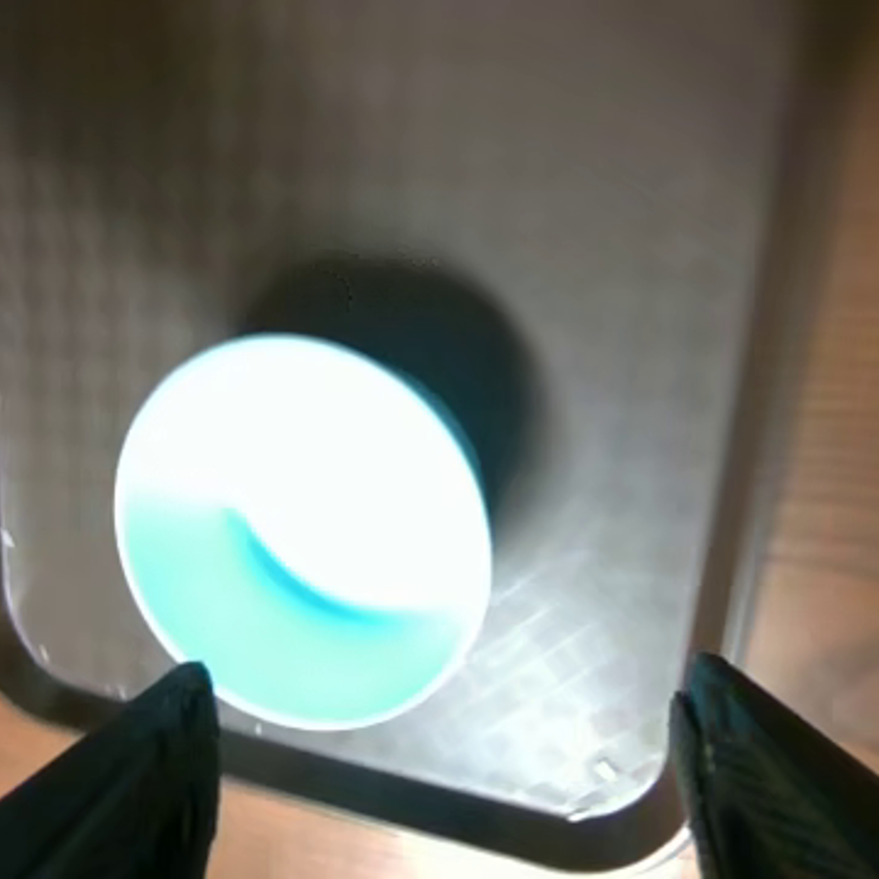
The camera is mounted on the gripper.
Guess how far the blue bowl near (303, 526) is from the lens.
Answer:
28.2 cm
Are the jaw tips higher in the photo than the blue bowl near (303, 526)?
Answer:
No
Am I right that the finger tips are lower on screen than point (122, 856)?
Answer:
No
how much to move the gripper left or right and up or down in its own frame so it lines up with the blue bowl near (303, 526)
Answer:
Left by 4.8 cm and down by 7.5 cm
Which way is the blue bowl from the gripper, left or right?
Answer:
Left
